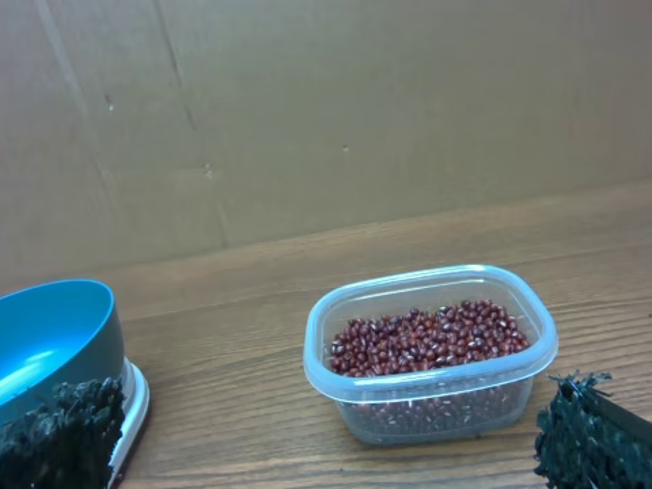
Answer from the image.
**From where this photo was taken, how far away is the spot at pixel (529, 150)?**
24 inches

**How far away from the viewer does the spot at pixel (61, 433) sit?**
3 inches

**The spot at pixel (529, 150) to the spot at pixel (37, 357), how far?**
24 inches

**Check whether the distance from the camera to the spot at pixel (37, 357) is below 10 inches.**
no

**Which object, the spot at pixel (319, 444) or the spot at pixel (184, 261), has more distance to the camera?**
the spot at pixel (184, 261)

